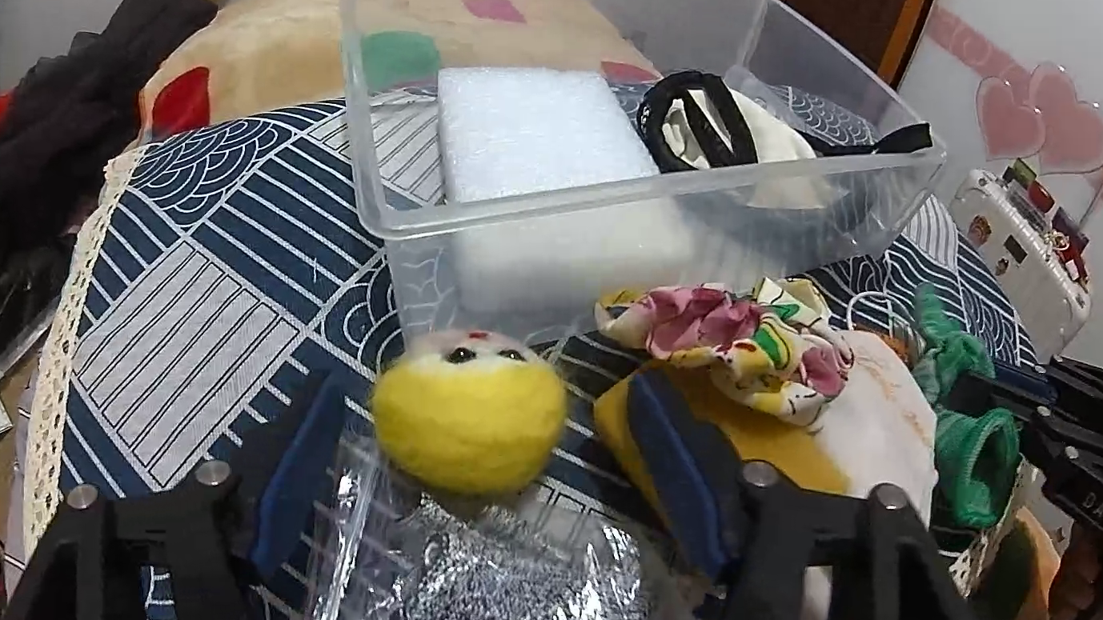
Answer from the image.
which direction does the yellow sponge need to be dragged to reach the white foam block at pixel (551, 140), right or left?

Left.

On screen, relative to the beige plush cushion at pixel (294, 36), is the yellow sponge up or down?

Down.

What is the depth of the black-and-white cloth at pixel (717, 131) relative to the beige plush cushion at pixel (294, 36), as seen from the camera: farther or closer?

Closer.

